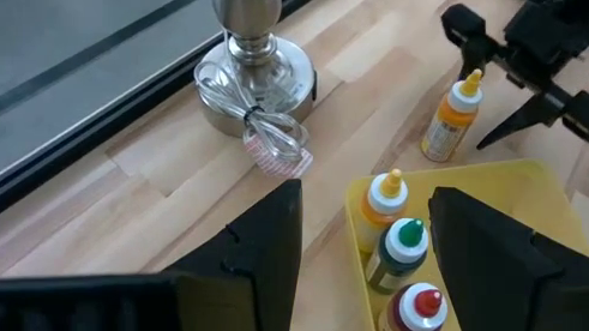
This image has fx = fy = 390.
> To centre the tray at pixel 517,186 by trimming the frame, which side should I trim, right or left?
left
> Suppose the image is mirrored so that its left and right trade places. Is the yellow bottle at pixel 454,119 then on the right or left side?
left
